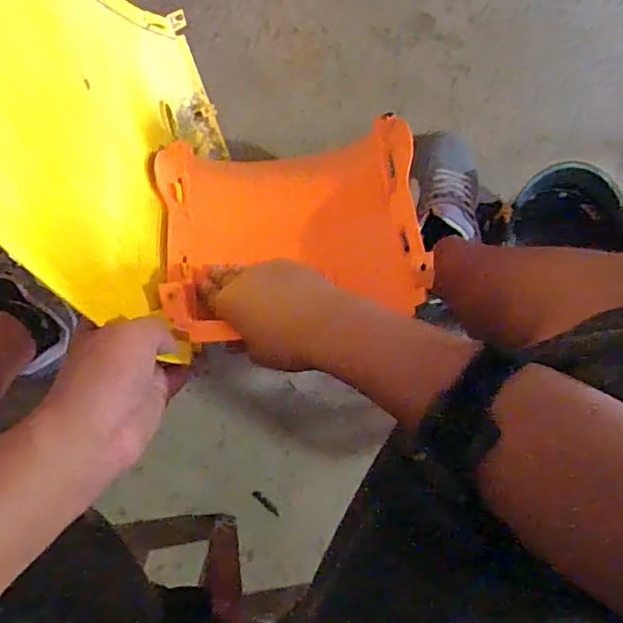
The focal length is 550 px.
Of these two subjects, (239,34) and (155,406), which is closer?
(155,406)

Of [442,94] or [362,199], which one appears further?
[442,94]

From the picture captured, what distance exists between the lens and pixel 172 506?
0.761 meters

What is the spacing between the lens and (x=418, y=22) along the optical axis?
80.6 cm

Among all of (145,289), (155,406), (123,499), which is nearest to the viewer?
(155,406)

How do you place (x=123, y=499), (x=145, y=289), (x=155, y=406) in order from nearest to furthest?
(x=155, y=406)
(x=145, y=289)
(x=123, y=499)

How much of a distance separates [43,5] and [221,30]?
419 mm

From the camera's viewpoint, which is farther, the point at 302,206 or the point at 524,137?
the point at 524,137

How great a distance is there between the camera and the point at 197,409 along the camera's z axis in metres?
0.772

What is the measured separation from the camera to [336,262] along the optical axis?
0.480 m

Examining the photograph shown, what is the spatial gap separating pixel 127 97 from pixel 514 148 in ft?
1.825

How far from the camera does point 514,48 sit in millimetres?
810

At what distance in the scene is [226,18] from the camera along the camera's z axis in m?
0.768

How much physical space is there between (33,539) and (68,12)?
1.249 feet

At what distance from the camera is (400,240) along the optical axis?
468 millimetres

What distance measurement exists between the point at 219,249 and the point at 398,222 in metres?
0.162

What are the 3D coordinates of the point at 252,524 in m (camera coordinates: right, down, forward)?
(-0.083, 0.300, 0.768)

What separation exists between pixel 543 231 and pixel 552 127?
0.190 metres

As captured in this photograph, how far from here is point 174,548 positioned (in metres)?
0.758

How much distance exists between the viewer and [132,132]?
0.507 metres

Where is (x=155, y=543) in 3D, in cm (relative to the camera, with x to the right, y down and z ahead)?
(-21.6, 32.0, 75.2)

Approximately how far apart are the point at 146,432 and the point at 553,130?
28.97 inches

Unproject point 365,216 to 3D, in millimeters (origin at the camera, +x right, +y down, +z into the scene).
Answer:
(49, -86, 497)
